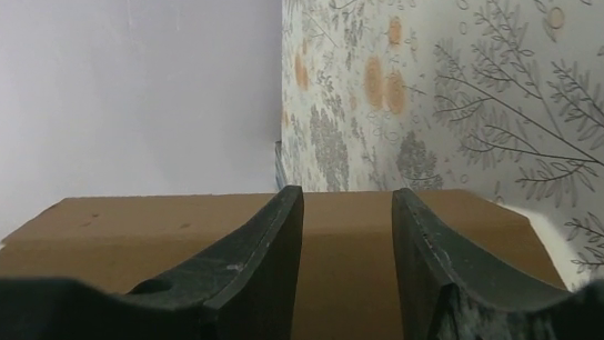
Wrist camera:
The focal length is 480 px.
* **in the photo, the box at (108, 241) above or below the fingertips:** below
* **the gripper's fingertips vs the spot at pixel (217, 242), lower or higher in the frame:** higher
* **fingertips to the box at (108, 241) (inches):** 3.6
